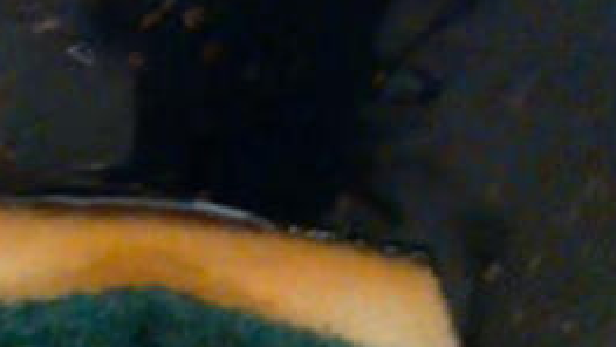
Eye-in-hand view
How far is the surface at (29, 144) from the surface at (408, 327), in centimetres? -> approx. 4.3cm
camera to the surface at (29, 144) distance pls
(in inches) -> approx. 3.1in
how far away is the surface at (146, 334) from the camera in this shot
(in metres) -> approx. 0.063m
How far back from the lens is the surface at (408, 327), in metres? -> approx. 0.070m
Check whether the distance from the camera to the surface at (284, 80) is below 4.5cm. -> no
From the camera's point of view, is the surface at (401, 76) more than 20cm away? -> no
